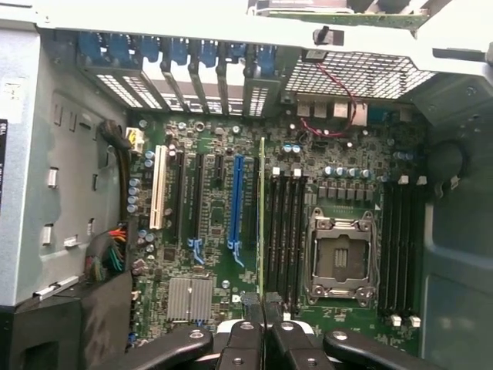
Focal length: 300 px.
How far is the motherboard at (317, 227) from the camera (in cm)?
32.7
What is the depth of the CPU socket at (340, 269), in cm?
32.3
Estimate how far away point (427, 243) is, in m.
0.329
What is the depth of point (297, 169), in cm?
31.3
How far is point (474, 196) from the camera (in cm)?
27.1
